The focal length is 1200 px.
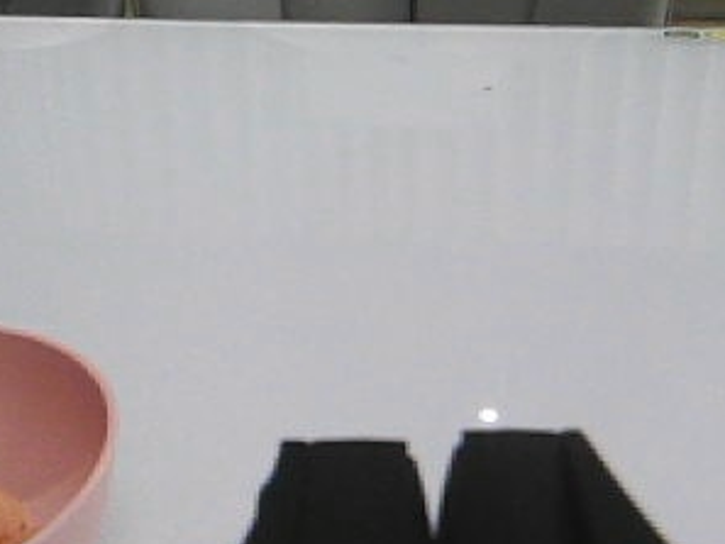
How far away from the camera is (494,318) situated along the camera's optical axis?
0.507 m

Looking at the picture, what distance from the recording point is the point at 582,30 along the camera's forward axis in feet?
2.797

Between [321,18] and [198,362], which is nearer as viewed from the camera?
[198,362]

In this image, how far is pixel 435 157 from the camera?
0.658 metres

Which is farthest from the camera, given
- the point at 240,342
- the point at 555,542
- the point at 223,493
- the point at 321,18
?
the point at 321,18

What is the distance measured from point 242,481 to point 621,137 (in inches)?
14.10

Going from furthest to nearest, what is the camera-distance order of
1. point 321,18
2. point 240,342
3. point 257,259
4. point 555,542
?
point 321,18 → point 257,259 → point 240,342 → point 555,542

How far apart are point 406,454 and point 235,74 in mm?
691

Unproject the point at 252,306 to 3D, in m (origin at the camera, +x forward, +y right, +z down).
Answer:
(0.517, -0.047, 0.014)

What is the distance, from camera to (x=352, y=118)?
2.329ft

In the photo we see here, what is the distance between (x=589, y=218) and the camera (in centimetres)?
59.0

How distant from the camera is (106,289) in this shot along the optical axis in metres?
0.532

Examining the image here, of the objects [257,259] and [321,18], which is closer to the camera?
[257,259]

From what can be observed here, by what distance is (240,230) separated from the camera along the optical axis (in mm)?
580

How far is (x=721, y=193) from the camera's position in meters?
0.611

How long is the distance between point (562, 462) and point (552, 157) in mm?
565

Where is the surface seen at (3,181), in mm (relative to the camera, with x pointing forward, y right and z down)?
(633, -187, -47)

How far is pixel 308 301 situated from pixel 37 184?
0.190m

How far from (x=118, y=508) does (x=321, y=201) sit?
24.2 centimetres

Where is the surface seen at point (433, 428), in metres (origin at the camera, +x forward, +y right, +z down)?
(0.439, 0.026, 0.056)

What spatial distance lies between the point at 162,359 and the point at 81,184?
181 millimetres

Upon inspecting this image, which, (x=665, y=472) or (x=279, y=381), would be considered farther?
(x=279, y=381)

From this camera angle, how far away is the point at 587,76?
766mm
